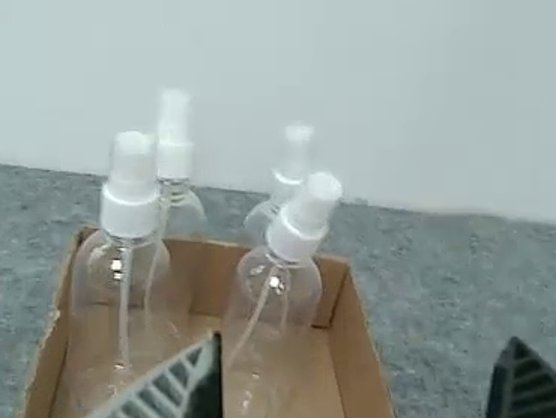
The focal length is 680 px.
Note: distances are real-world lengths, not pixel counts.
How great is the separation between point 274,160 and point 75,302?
0.268 metres

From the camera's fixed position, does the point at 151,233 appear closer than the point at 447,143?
Yes

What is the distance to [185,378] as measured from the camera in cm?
11.3

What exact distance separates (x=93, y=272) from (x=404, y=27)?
12.43 inches

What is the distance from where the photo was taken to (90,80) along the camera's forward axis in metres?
0.488

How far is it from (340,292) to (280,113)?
17.4 centimetres

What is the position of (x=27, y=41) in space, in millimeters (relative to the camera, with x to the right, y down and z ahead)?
(-167, -112, 467)

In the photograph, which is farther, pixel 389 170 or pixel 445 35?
pixel 389 170

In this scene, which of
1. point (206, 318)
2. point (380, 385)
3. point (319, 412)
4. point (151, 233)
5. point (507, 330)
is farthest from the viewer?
point (507, 330)

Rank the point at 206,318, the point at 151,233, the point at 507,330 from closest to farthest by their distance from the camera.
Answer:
1. the point at 151,233
2. the point at 206,318
3. the point at 507,330

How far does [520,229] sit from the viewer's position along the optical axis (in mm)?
597

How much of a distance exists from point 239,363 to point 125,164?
135mm

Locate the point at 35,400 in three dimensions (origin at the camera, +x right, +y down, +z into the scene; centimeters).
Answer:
(-10.1, 8.0, 28.3)

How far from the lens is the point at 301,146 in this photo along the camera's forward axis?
31.6 centimetres

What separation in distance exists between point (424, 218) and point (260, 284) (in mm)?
310

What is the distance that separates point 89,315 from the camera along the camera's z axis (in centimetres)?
30.5

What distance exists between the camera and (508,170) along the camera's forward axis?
58.4cm

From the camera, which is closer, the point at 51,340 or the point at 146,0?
the point at 51,340

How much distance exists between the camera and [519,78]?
537 millimetres

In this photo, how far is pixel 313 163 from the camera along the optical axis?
1.812 ft

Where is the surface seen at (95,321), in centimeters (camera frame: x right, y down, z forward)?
(-8.3, 5.1, 30.8)

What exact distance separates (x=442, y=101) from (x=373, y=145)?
0.064 meters

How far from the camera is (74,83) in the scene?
48.7cm
